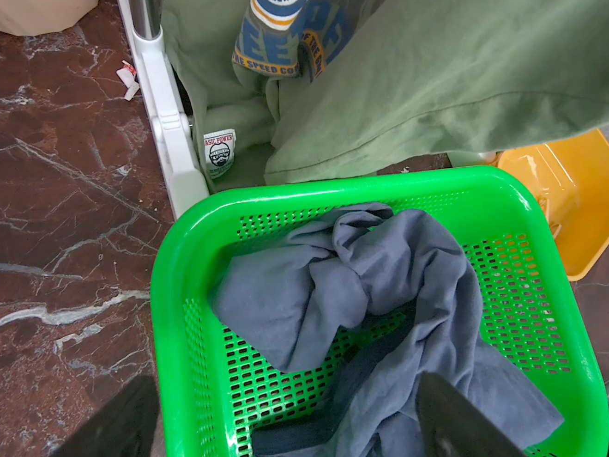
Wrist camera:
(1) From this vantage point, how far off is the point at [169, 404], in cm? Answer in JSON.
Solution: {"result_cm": 18.2}
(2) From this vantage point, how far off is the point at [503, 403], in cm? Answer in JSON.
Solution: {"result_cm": 22.1}
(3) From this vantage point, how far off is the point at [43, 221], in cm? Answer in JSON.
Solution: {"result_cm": 25.8}
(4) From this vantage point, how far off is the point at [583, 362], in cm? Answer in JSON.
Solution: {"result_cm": 31.1}
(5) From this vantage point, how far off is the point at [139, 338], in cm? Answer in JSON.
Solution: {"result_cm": 26.7}
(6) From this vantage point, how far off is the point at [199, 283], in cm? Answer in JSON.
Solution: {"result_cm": 25.5}
